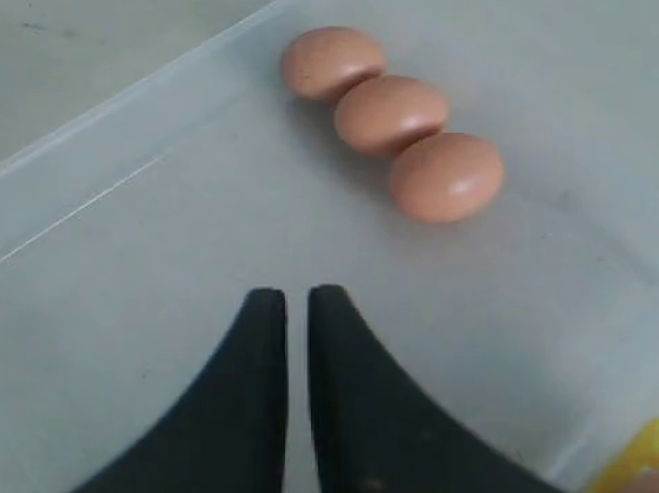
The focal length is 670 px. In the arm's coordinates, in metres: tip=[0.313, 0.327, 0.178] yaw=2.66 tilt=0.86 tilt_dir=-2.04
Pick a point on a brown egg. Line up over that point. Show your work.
Brown egg: pixel (445, 177)
Where the gripper would land: (286, 450)
Error right in the picture ~ 0.074 m
Error up in the picture ~ 0.114 m
Picture right, in the arm's axes = (cos(yaw), sin(yaw)) = (cos(2.66), sin(2.66)) = (-0.886, 0.463)
Picture up, in the arm's axes = (-sin(yaw), cos(yaw)) = (-0.463, -0.886)
Move = error right * picture right + error up * picture up = 0.074 * (-0.886, 0.463) + 0.114 * (-0.463, -0.886) = (-0.118, -0.067) m
New position = tip + move = (0.313, 0.327) + (-0.118, -0.067) = (0.195, 0.260) m
Distance to move = sqrt((-0.118)**2 + (-0.067)**2) = 0.136 m
Already lined up (within 0.02 m)? 0.136 >= 0.02, so no
